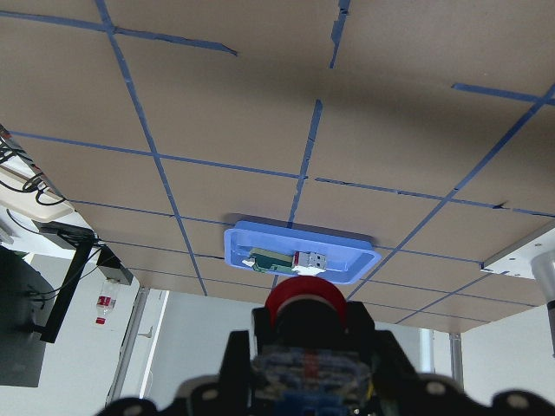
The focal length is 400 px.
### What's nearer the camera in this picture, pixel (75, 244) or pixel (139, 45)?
pixel (139, 45)

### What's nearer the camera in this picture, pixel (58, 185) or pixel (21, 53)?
pixel (21, 53)

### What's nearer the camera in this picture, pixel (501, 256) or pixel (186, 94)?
pixel (186, 94)

